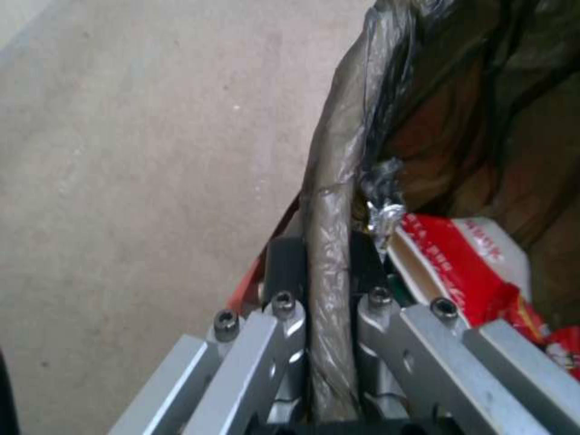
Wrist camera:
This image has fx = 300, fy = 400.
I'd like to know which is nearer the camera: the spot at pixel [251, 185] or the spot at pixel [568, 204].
the spot at pixel [568, 204]
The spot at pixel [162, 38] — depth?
approx. 688 mm
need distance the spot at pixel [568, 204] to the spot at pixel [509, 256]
approx. 55 mm
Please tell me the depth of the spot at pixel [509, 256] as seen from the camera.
approx. 273 mm
